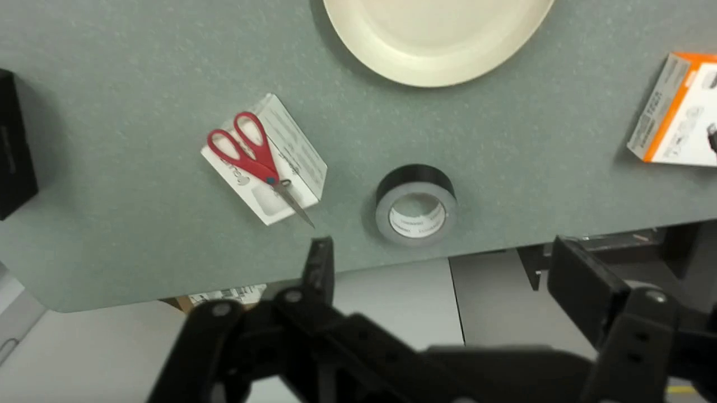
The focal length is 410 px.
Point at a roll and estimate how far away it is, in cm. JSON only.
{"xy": [417, 203], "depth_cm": 62.5}
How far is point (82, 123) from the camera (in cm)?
58.3
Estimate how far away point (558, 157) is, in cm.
57.0
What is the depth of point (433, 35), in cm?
48.3
